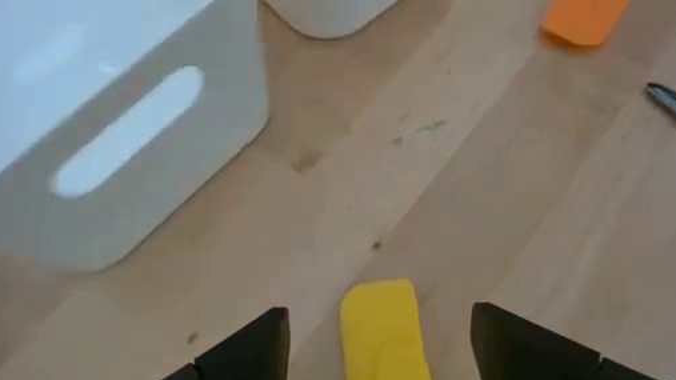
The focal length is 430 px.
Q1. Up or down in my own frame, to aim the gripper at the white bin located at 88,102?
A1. up

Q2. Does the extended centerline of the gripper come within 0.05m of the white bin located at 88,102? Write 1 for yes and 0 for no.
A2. 0

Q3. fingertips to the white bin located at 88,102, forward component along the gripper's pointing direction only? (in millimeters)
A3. 30mm

